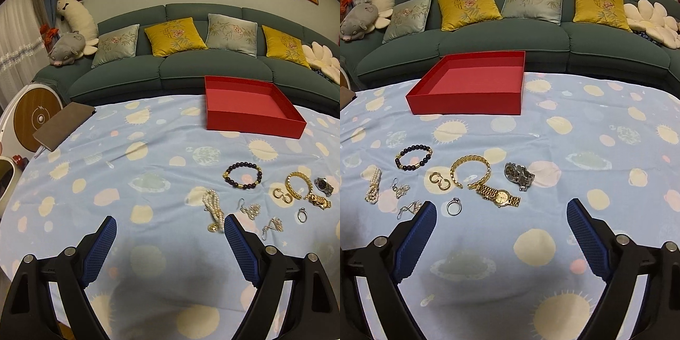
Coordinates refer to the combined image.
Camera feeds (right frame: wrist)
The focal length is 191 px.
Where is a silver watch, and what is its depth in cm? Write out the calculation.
Pixel: (519, 175)
Opposite edges: (512, 182), (524, 166)
Apparent size = sqrt((524 - 512)**2 + (182 - 166)**2) = 20 px
Physical size ~ 2.9 cm
Depth = focal length * physical size / apparent size = 191 * 2.9 / 20 = 27.7 cm
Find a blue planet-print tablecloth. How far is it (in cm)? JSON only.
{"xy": [592, 140], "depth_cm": 29.9}
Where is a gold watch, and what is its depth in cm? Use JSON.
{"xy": [499, 194], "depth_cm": 24.2}
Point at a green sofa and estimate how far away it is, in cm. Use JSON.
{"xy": [499, 38], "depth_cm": 87.8}
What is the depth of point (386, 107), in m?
0.434
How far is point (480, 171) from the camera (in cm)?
27.6
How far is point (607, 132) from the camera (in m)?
0.309
